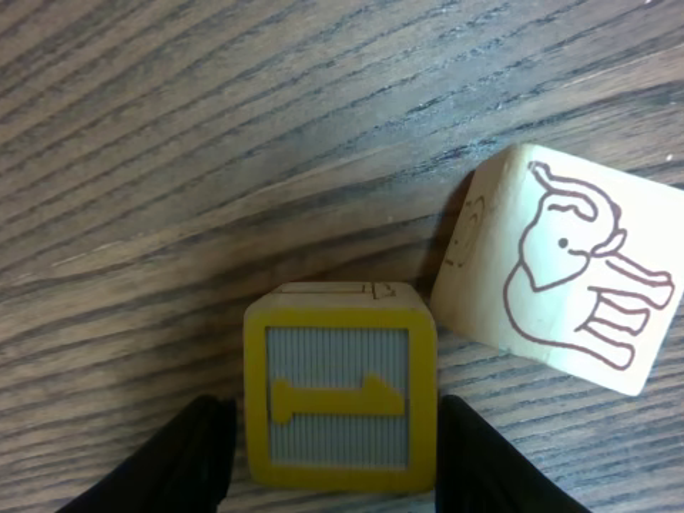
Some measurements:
Of the two, the surface at (73, 398) and the surface at (562, 188), the one nearest the camera is the surface at (562, 188).
The surface at (493, 411) is at a depth of 10 centimeters.
From where the picture was taken, the surface at (555, 178) is about 7 centimeters away.
The scene depth at the surface at (398, 257) is 10 centimeters.
Of the surface at (338, 237) and the surface at (328, 334), the lower depth value goes to the surface at (328, 334).
